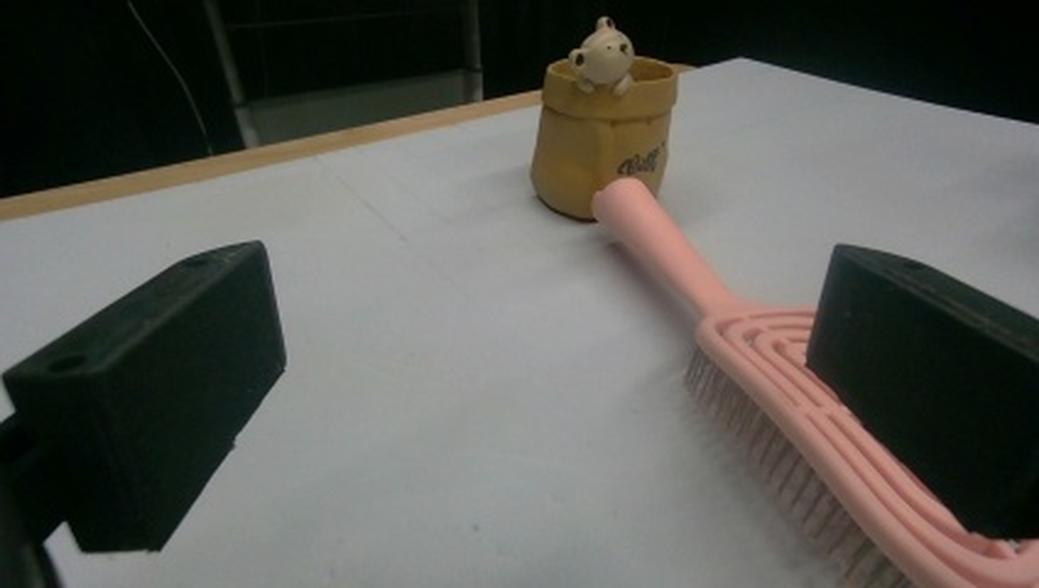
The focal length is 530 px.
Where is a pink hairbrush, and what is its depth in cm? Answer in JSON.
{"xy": [763, 356], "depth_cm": 17.8}
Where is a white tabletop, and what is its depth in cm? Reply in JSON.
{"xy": [430, 344], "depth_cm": 22.8}
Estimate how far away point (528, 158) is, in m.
0.397
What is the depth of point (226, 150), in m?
1.522
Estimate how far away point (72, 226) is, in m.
0.309
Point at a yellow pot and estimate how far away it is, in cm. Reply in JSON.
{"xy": [606, 138], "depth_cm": 28.7}
